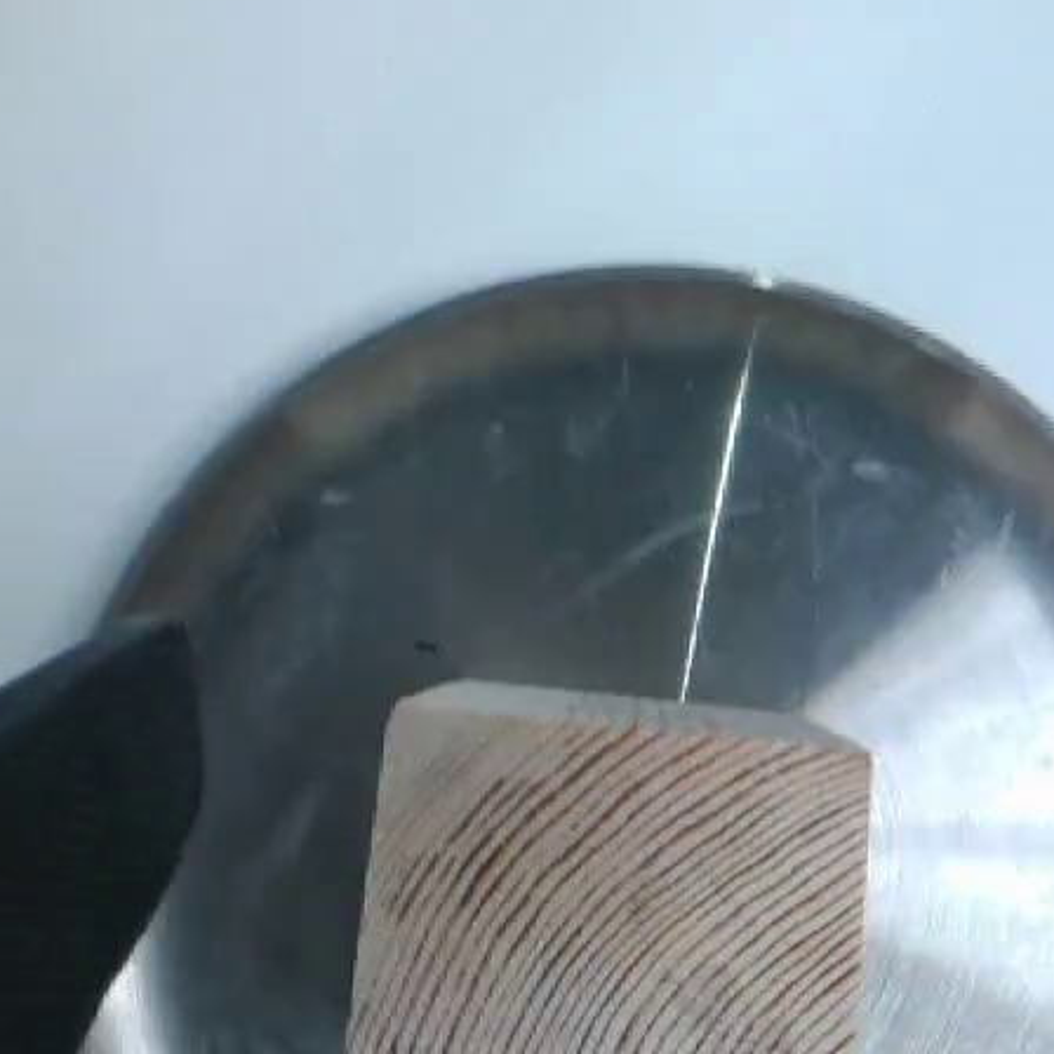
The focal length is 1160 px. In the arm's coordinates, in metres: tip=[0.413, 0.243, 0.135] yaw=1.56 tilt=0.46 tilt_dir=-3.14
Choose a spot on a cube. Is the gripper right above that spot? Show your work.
Cube: pixel (619, 890)
Spot straight below the gripper: (634, 656)
Gap right in the image ≈ -0.003 m
Gap up in the image ≈ -0.031 m
Image right, in the arm's axes = (cos(yaw), sin(yaw)) = (cos(1.56), sin(1.56)) = (0.011, 1.000)
Image up, in the arm's axes = (-sin(yaw), cos(yaw)) = (-1.000, 0.011)
Move = gap right × image right + gap up × image up = -0.003 × (0.011, 1.000) + (-0.031) × (-1.000, 0.011) = (0.031, -0.003) m
Target = tip + move = (0.413, 0.243) + (0.031, -0.003) = (0.444, 0.240) m
Length of the move = √(0.031² + (-0.003)²) = 0.031 m
Lined up (within 0.02 m)? 0.031 ≥ 0.02, so no
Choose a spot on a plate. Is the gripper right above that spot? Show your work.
Plate: pixel (596, 445)
Spot straight below the gripper: (634, 656)
Gap right in the image ≈ -0.010 m
Gap up in the image ≈ 0.050 m
Image right, in the arm's axes = (cos(yaw), sin(yaw)) = (cos(1.56), sin(1.56)) = (0.011, 1.000)
Image up, in the arm's axes = (-sin(yaw), cos(yaw)) = (-1.000, 0.011)
Move = gap right × image right + gap up × image up = -0.010 × (0.011, 1.000) + 0.050 × (-1.000, 0.011) = (-0.050, -0.009) m
Target = tip + move = (0.413, 0.243) + (-0.050, -0.009) = (0.363, 0.234) m
Length of the move = √((-0.050)² + (-0.009)²) = 0.051 m
Lined up (within 0.02 m)? 0.051 ≥ 0.02, so no
